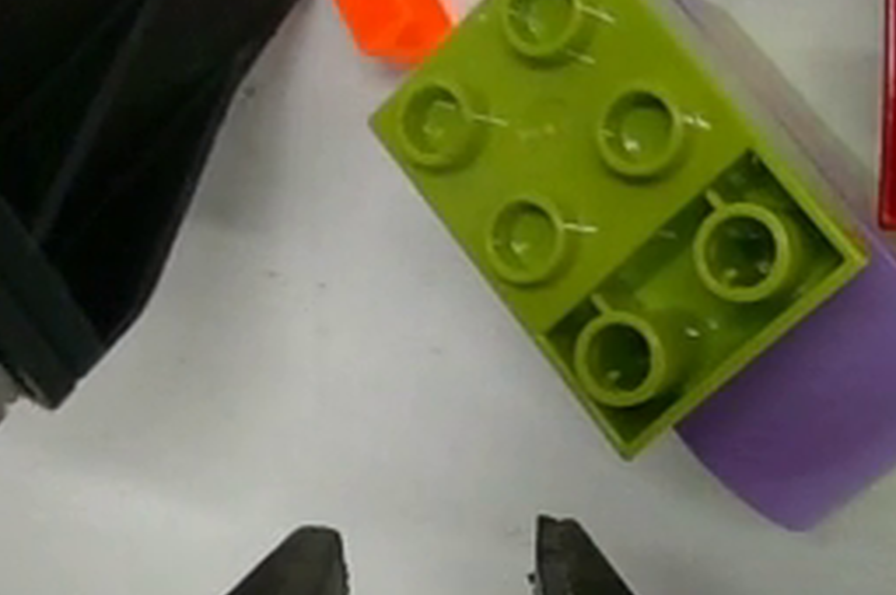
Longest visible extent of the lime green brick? 46 mm.
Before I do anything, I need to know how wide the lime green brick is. 31 mm.
